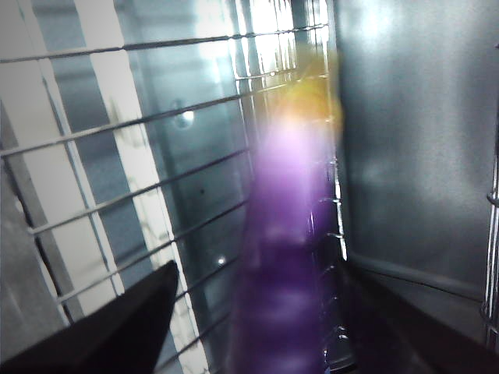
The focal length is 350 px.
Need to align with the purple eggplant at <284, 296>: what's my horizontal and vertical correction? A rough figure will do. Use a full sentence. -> Relative to where the gripper currently aims, the purple eggplant at <284, 296> lies 1 centimetre right and 3 centimetres down.
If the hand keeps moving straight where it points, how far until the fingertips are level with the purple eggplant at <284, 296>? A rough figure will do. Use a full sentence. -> Only counting the approach direction, the purple eggplant at <284, 296> is forward of the fingertip plane by 2 centimetres.
